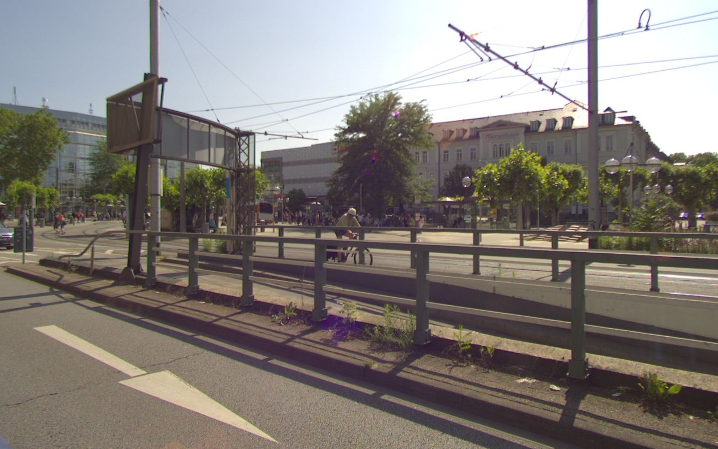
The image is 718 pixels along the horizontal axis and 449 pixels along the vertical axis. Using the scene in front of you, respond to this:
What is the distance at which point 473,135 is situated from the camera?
251ft

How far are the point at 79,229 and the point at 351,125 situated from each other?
143 ft

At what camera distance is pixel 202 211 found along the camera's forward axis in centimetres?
3287

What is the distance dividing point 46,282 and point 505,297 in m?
11.0

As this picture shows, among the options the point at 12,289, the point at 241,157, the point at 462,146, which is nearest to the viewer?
the point at 12,289

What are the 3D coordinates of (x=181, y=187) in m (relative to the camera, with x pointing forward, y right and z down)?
(32.53, -12.93, -2.60)

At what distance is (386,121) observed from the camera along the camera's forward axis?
169 feet

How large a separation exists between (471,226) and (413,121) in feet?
45.7

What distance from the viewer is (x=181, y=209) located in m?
32.5

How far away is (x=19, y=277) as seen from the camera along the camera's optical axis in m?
12.6

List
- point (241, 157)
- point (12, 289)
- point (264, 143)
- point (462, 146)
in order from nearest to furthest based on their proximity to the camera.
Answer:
point (12, 289) < point (241, 157) < point (264, 143) < point (462, 146)

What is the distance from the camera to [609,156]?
6545 cm

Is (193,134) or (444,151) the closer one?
(193,134)

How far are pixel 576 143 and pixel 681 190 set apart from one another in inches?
992

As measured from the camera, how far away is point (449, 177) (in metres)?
78.6

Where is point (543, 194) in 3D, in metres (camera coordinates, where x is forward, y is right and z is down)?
(22.24, 8.88, -1.43)

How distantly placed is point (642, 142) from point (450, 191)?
29.7 metres

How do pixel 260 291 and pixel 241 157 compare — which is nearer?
pixel 260 291

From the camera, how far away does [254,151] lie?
14.3 m

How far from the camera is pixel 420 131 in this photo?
171 ft

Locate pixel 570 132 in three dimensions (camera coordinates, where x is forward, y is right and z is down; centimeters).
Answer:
(6857, 3152, -1336)

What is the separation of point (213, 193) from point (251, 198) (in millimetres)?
19730

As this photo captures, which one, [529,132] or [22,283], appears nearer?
[22,283]
